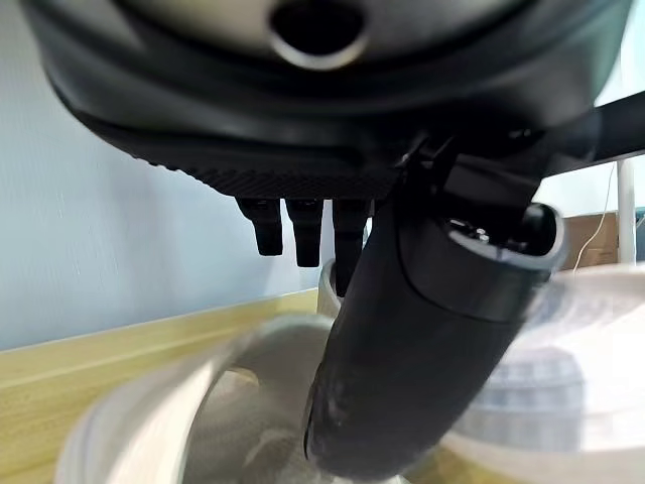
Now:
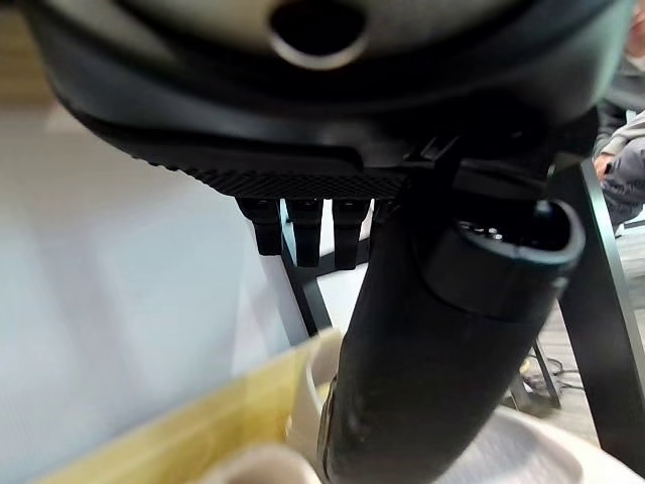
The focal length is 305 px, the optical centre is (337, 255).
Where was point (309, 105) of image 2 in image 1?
on the gripper
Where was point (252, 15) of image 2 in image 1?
on the gripper
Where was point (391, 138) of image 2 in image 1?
on the gripper
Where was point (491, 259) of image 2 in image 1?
on the gripper
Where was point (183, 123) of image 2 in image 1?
on the gripper
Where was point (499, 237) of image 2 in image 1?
on the gripper
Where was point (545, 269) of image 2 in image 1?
on the gripper
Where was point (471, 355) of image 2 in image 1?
on the gripper
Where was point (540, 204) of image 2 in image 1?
on the gripper
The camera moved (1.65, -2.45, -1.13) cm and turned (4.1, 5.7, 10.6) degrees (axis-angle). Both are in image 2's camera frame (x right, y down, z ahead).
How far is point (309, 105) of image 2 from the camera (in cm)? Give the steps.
Match in image 1: it moves with the camera, so can't triangulate
Estimated depth ≈ 4.8 cm
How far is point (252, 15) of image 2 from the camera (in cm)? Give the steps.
Match in image 1: it moves with the camera, so can't triangulate
Estimated depth ≈ 4.0 cm
